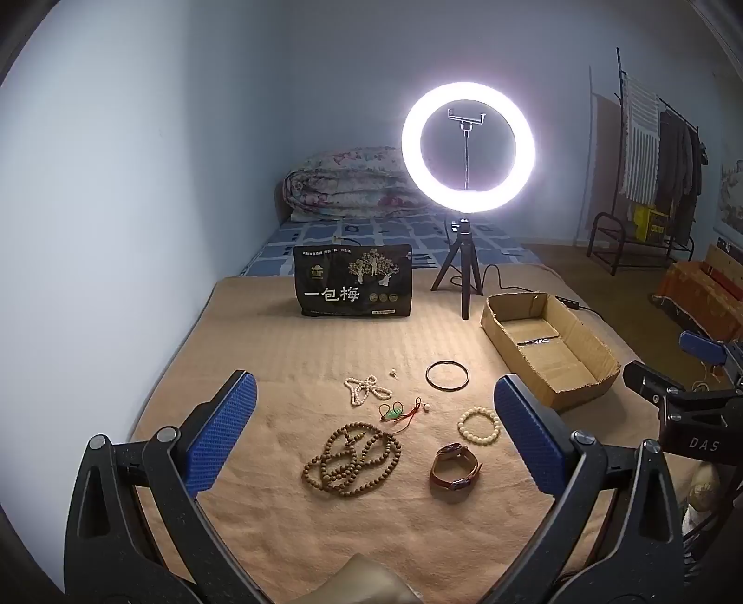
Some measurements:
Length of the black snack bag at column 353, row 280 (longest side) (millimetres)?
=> It's 234 millimetres long.
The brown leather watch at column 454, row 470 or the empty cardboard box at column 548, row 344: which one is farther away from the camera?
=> The empty cardboard box lies farther out.
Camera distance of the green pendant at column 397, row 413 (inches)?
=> I'd estimate 14.7 inches.
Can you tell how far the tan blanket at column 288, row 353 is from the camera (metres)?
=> It's roughly 0.486 metres from the lens.
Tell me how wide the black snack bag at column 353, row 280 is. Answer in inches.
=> Looks like 5.7 inches.
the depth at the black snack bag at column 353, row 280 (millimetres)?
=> About 564 millimetres from the camera.
